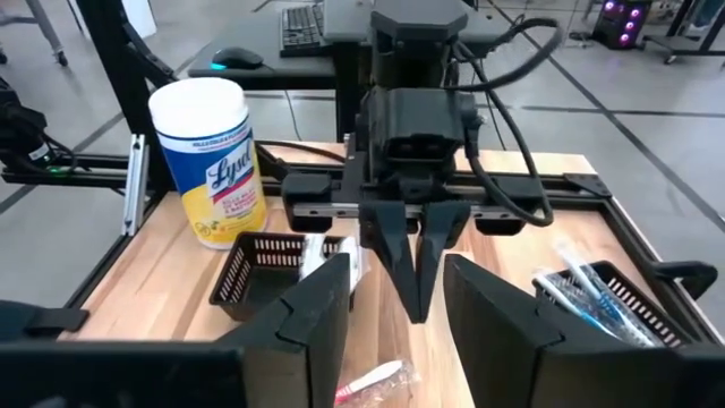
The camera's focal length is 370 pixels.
which is nearer, the spot at pixel (704, 170) or the pinkish tube at (370, 381) pinkish tube at (370, 381)
what is distance between the pinkish tube at (370, 381) and the spot at pixel (216, 298)
Answer in centimeters. A rough figure will do. Leave out the unit. 19
Let me know the depth of the spot at pixel (216, 298). Answer in centimeters. A rough figure will do. Leave out the unit. 40
how much further back is the spot at pixel (586, 134) compared to the spot at pixel (469, 113)
Answer in centimeters. A rough figure will do. Leave out the unit. 236
What's farther from the viewpoint: the spot at pixel (295, 292) or the spot at pixel (53, 110)? spot at pixel (53, 110)
Let me know the depth of the spot at pixel (281, 244). Answer in centimeters. A rough figure will do. Leave out the unit. 48
